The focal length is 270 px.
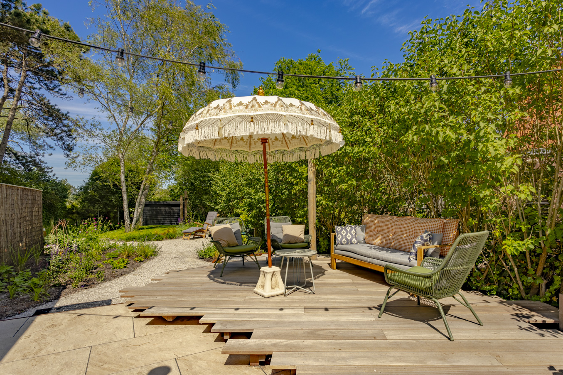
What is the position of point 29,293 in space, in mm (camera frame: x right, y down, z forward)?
(-4225, 1774, 4305)

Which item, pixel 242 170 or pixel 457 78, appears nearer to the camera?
pixel 457 78

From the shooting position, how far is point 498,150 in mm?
3009

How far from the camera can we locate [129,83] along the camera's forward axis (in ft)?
40.6

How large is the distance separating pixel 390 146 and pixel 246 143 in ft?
8.02

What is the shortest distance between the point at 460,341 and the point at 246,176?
700 cm

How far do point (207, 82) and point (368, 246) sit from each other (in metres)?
12.6

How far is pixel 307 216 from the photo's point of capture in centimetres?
675

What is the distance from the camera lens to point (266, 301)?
3351mm

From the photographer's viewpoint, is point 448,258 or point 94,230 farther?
point 94,230

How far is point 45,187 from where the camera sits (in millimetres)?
12035

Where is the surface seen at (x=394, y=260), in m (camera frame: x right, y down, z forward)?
(1.66, 1.08, 4.03)

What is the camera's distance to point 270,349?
222 centimetres

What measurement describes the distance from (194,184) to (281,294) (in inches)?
492

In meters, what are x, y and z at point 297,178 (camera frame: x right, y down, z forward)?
(0.39, -0.21, 6.71)

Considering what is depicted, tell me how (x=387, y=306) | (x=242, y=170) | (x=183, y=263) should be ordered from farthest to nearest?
1. (x=242, y=170)
2. (x=183, y=263)
3. (x=387, y=306)

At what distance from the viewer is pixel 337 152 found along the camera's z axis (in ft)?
19.3

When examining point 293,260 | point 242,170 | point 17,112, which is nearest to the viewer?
point 293,260

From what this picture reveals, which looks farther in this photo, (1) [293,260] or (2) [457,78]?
(1) [293,260]

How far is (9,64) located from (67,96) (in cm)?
208

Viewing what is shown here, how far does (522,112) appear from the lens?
3.30 metres

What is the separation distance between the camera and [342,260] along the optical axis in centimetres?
514

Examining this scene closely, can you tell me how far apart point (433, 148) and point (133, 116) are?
44.3ft
